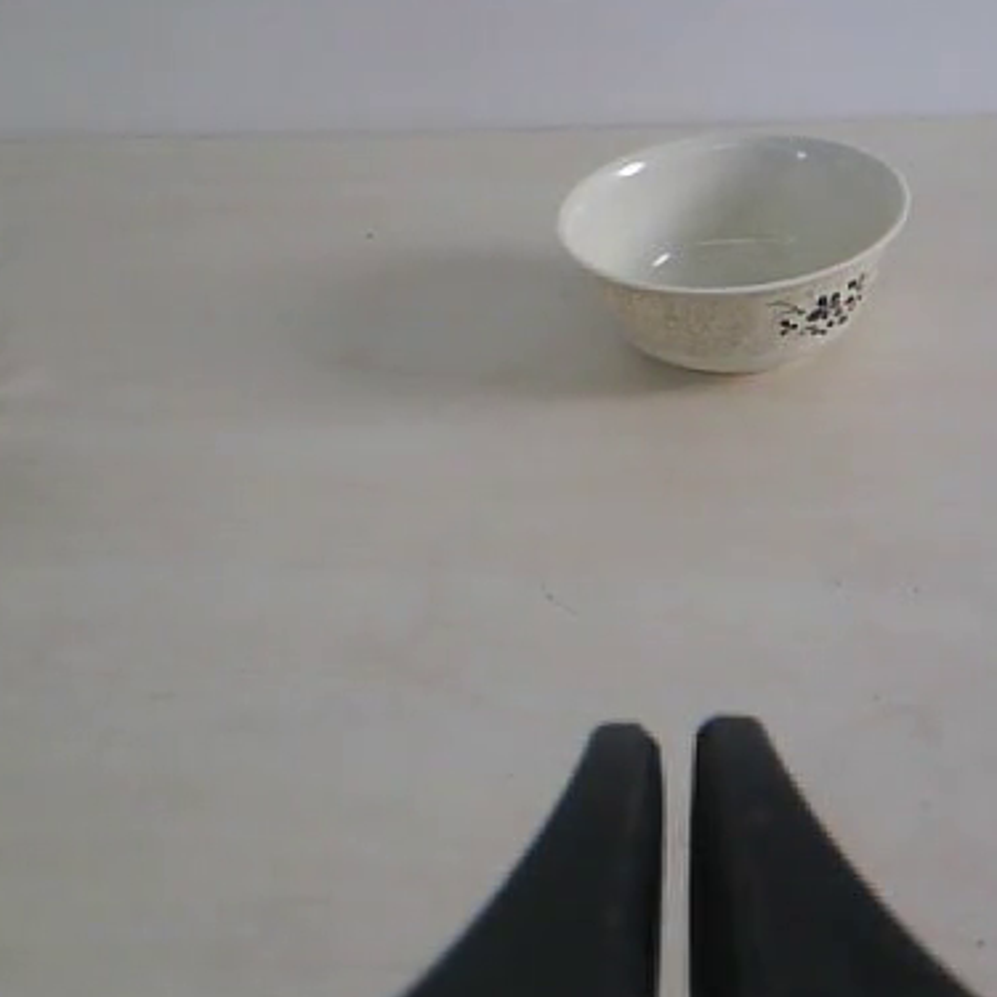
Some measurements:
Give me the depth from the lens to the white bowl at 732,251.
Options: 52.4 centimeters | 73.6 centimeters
52.4 centimeters
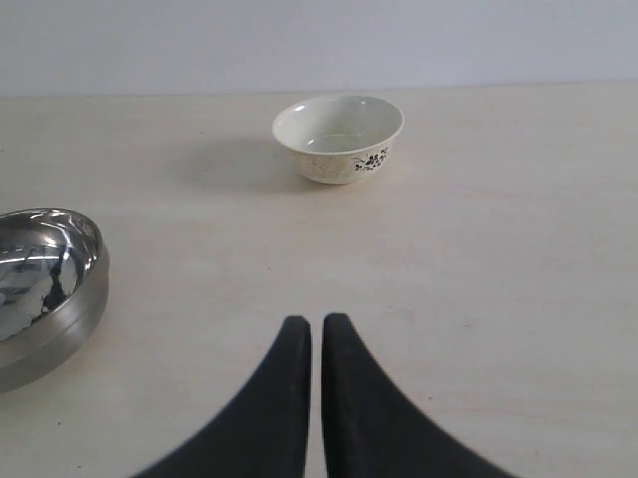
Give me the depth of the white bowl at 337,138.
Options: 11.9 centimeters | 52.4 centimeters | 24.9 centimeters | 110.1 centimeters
52.4 centimeters
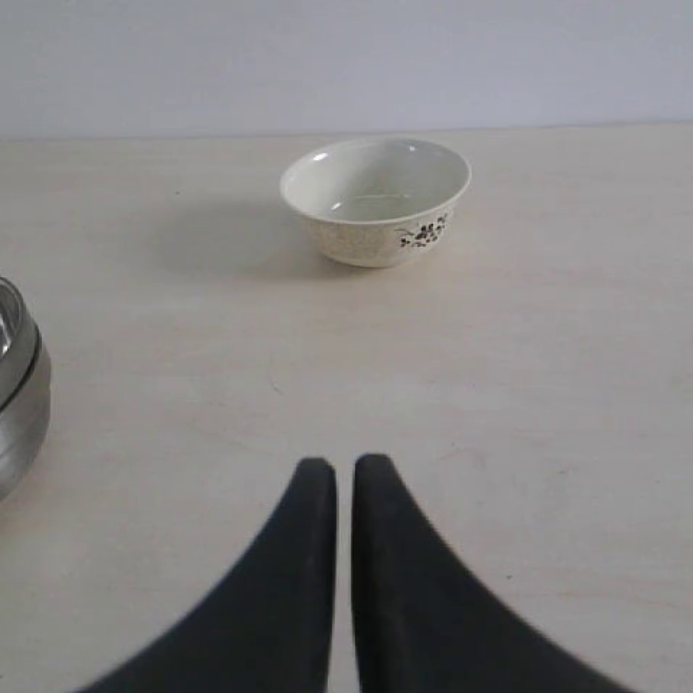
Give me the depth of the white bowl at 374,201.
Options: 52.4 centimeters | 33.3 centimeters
52.4 centimeters
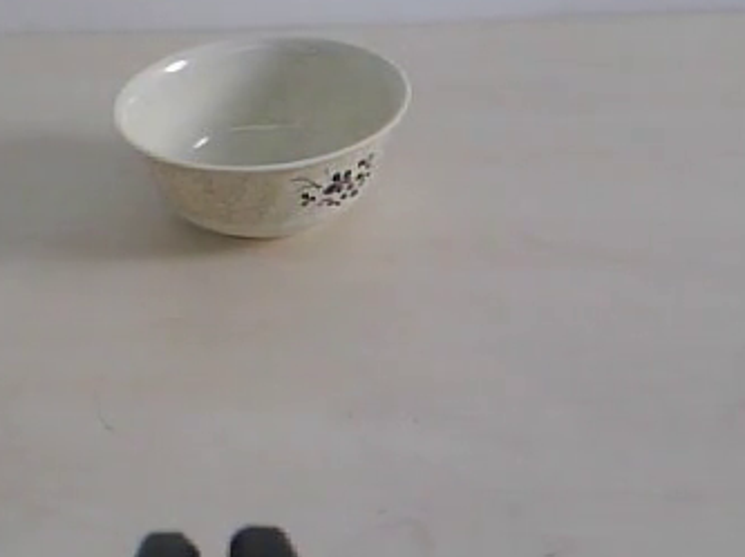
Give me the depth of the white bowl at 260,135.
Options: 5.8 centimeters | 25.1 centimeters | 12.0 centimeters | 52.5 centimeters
52.5 centimeters
